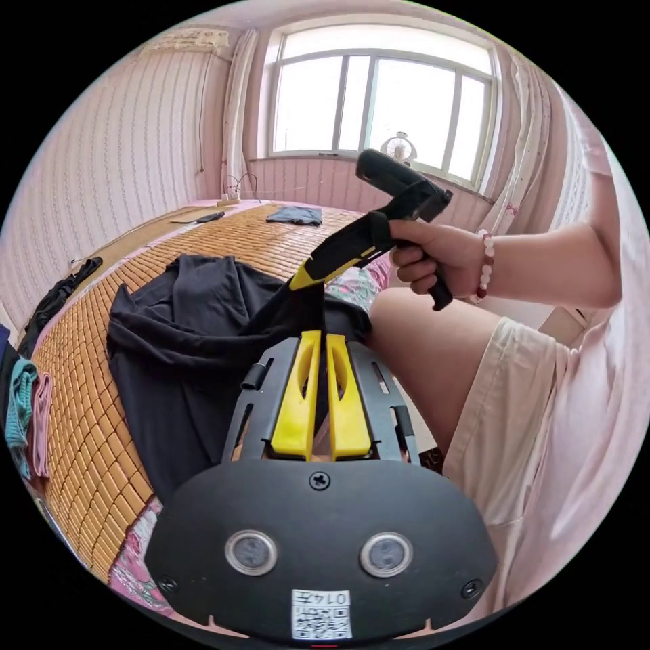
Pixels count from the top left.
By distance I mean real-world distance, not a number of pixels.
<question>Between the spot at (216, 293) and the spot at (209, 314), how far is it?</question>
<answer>50 mm.</answer>
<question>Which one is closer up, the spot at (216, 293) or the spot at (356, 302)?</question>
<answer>The spot at (216, 293).</answer>
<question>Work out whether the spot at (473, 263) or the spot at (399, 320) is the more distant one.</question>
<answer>The spot at (399, 320).</answer>
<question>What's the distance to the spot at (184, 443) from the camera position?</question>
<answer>147 mm.</answer>
